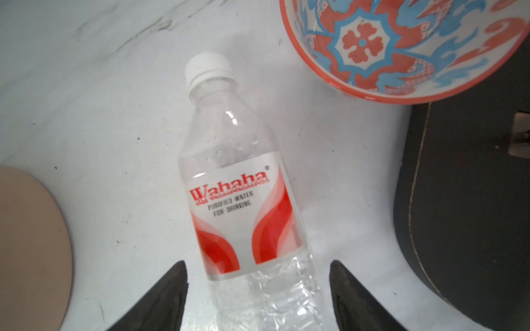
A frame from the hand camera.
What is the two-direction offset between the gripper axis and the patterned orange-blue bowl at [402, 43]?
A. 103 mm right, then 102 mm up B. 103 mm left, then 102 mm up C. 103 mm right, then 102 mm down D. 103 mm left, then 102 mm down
A

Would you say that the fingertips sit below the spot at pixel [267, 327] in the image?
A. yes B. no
B

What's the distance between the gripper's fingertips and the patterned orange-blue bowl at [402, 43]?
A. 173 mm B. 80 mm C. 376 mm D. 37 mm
A

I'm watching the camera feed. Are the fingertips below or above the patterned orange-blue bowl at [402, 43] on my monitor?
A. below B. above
A

